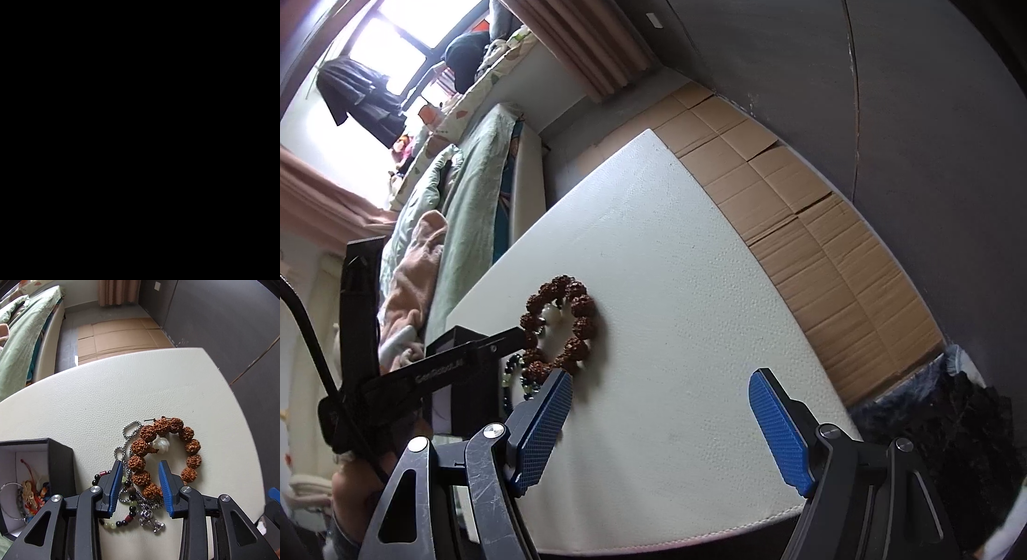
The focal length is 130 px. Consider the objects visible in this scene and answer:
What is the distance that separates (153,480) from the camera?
14.1cm

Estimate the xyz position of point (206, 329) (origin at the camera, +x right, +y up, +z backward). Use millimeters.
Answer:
(356, 500, -526)

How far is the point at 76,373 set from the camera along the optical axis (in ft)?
0.589

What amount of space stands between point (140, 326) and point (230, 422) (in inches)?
43.72

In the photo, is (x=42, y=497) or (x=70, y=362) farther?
(x=70, y=362)

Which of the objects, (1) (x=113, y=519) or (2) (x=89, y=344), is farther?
(2) (x=89, y=344)

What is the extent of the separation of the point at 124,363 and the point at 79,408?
9.7cm

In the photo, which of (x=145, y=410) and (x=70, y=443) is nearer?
(x=70, y=443)

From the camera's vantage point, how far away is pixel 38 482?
0.108 m

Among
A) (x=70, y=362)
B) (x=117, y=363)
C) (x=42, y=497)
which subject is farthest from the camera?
(x=70, y=362)

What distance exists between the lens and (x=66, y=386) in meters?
0.170

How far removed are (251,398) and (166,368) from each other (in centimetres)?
48.9

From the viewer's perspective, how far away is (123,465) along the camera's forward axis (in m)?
0.143

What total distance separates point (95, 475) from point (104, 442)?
0.131ft

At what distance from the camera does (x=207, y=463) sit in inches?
6.00

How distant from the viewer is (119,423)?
0.525 feet

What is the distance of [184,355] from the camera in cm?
21.4

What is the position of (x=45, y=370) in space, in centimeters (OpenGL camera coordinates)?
(-41.6, 22.9, -45.0)

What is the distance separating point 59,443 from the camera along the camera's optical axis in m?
0.108

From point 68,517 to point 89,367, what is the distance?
7.70 inches

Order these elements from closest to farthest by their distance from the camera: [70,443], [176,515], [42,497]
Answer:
[176,515] → [42,497] → [70,443]

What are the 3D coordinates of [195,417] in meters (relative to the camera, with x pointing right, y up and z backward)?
(0.078, 0.005, -0.174)

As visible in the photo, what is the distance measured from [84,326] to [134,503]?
129.1cm
